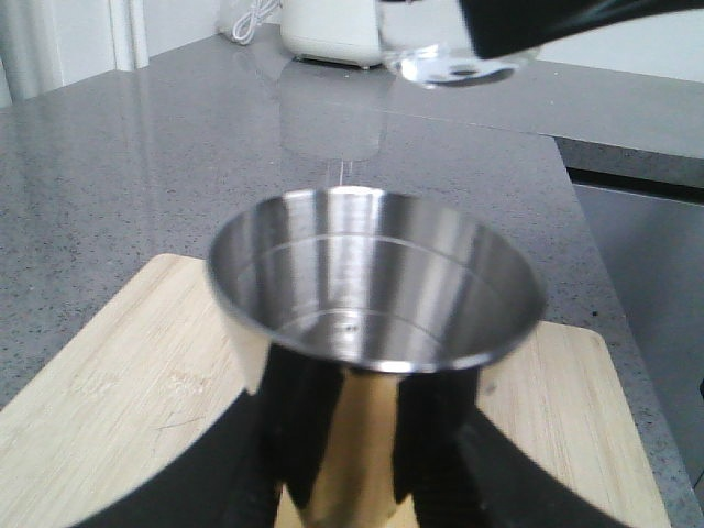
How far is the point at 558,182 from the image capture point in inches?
22.71

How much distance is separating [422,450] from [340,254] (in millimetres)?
37

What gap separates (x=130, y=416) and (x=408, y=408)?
0.683ft

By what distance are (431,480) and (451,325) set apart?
0.082 ft

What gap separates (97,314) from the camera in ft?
0.96

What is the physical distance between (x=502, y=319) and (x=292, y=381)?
35 millimetres

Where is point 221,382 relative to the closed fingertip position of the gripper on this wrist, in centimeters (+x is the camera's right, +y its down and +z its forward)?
(-6.1, 3.3, 14.0)

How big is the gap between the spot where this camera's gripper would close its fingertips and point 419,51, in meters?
0.10

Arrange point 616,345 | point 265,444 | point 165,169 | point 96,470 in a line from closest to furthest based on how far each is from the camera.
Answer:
1. point 265,444
2. point 96,470
3. point 616,345
4. point 165,169

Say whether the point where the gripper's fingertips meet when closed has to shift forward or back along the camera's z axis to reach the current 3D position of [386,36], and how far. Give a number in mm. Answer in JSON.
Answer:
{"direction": "forward", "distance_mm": 41}

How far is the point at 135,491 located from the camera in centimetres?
6.7

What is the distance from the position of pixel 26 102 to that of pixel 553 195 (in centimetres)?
58.9

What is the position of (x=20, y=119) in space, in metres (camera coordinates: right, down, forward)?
(-0.351, -0.130, 0.579)

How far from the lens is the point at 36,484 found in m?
0.20

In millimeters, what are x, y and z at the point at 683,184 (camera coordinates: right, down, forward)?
(434, -76, 718)

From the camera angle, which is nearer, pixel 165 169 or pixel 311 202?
pixel 311 202

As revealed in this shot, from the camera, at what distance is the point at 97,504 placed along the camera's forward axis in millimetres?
200

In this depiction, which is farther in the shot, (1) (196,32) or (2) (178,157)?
(1) (196,32)

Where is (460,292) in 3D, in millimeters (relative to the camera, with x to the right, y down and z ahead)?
(18, 8, 91)

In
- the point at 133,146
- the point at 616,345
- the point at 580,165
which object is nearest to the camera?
the point at 616,345

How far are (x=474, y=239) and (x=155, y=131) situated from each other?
1.864 ft

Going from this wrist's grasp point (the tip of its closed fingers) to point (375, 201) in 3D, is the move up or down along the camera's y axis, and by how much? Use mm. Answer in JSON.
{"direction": "up", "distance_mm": 40}

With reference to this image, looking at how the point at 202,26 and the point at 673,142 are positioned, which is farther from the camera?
the point at 202,26

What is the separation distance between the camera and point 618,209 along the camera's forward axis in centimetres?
74.1

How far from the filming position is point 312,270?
9.7 cm

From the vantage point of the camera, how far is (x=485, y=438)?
83 millimetres

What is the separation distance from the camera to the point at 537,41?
123mm
